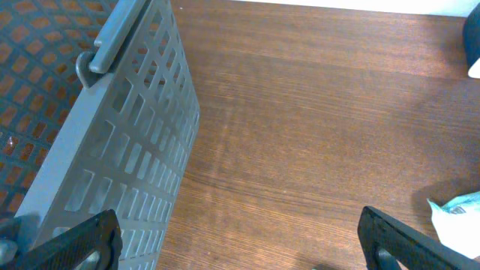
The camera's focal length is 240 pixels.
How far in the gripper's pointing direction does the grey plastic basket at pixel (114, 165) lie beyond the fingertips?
Something like 8.9 centimeters.
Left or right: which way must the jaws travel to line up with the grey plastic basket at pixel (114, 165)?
Left for the grey plastic basket at pixel (114, 165).
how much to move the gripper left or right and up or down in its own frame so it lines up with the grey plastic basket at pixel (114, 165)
Go 9.9 centimeters left and 3.2 centimeters down.
